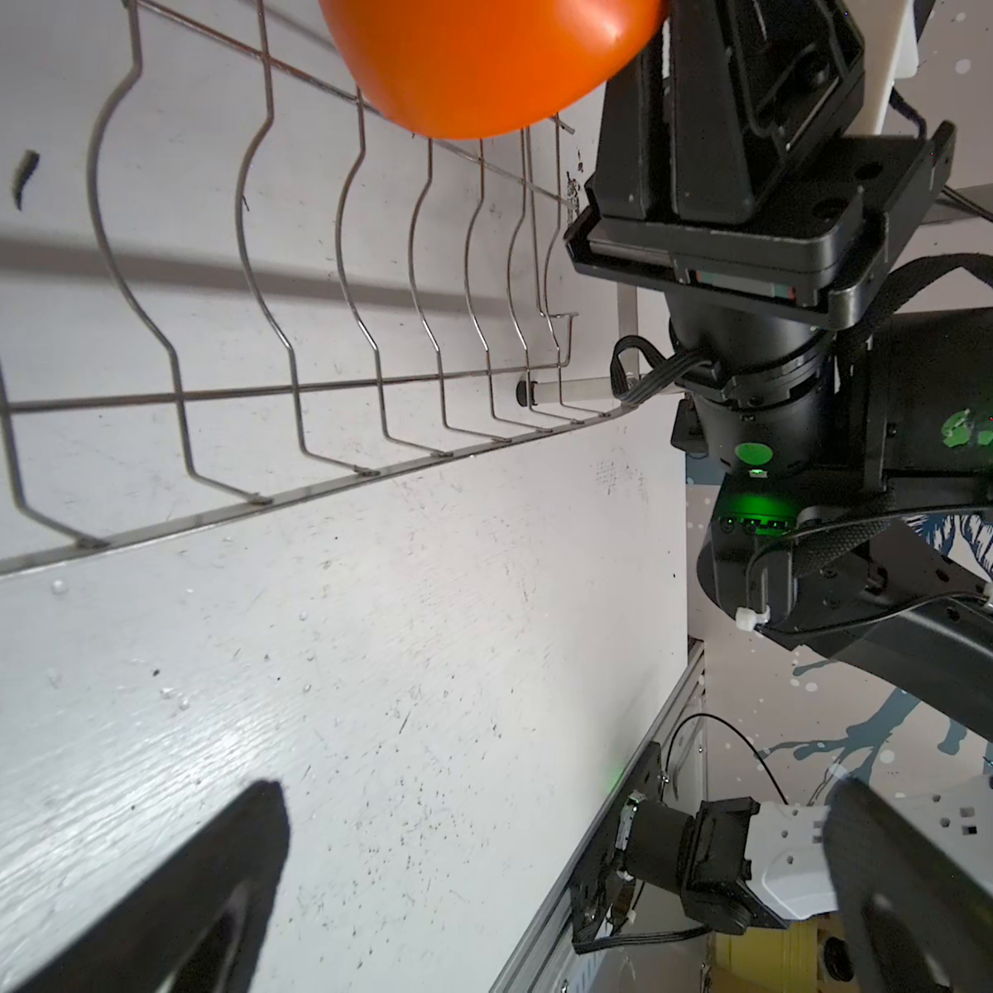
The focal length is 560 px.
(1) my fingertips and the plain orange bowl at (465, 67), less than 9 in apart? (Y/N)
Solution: Y.
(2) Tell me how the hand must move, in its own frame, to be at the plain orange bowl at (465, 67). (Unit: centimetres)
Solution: Left by 1.9 cm, up by 11.1 cm, forward by 9.5 cm.
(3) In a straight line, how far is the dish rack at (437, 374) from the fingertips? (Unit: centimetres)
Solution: 23.5 cm.
